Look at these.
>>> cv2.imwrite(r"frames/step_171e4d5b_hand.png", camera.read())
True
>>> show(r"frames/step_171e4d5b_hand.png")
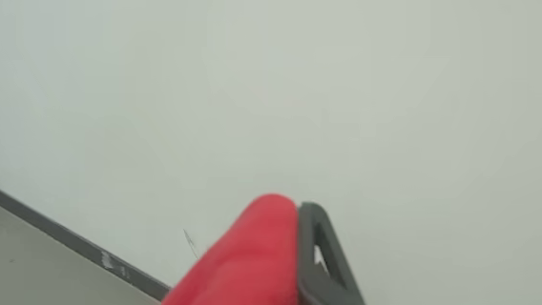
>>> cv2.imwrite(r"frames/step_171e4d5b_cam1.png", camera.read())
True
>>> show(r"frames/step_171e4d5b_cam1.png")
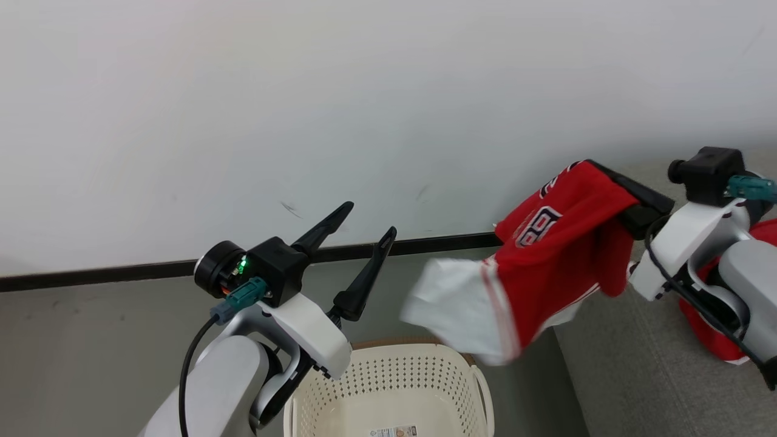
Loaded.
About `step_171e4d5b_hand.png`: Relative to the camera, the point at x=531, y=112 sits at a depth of 15.6 in.
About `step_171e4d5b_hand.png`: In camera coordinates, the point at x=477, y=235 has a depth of 18.1 in.
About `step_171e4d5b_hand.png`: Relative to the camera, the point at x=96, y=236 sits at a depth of 34.4 in.
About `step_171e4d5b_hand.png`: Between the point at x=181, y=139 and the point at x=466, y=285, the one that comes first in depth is the point at x=466, y=285.
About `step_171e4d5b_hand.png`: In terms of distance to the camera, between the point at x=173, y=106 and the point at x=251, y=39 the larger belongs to the point at x=173, y=106.
